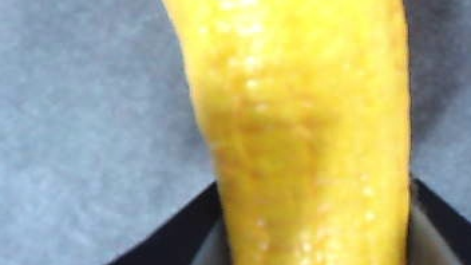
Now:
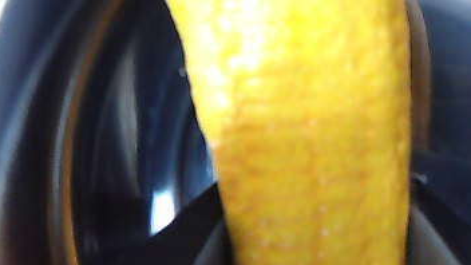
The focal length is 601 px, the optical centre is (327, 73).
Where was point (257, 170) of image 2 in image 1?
moved
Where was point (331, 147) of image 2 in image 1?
moved
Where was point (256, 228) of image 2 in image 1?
moved
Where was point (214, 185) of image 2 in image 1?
on the gripper
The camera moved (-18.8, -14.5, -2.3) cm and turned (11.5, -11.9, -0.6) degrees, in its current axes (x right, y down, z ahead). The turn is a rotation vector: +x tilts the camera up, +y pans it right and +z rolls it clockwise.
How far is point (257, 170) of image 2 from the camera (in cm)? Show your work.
Same point in image 1: it moved, so can't triangulate
Depth ≈ 9.7 cm
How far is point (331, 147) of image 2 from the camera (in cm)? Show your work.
Same point in image 1: it moved, so can't triangulate
Depth ≈ 9.6 cm
